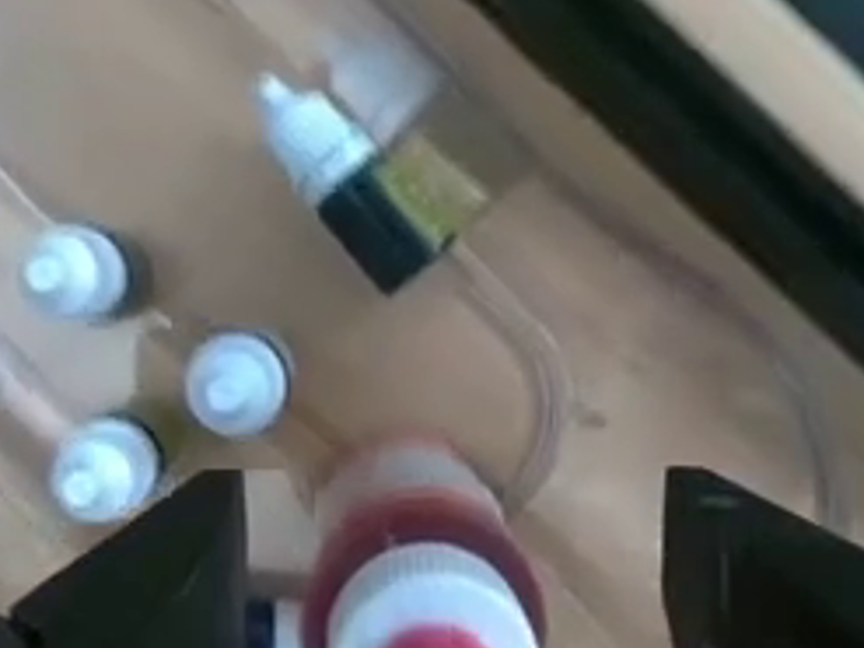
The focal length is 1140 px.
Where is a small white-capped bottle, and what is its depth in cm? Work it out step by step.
Position in the image: (78, 267)
Endpoints: (82, 225), (82, 320)
Span in the image = 320 − 225 = 95 px
True span ≈ 1.7 cm
Distance = focal length × true span ÷ span in the image = 1140 × 1.7 ÷ 95 = 20.4 cm
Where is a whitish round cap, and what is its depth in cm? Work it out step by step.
Position in the image: (110, 453)
Endpoints: (66, 511), (145, 432)
Span in the image = √((145 − 66)² + (511 − 432)²) = 112 px
True span ≈ 2.0 cm
Distance = focal length × true span ÷ span in the image = 1140 × 2.0 ÷ 112 = 20.4 cm
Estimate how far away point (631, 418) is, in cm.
23.9
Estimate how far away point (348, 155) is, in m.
0.226
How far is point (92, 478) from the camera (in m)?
0.200
